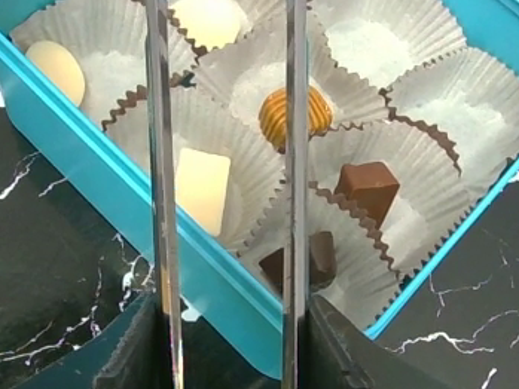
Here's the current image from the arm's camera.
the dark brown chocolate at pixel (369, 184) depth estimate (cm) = 22
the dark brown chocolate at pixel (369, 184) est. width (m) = 0.02
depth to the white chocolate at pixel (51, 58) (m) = 0.25
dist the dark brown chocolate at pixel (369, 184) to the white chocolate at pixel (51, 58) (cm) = 14
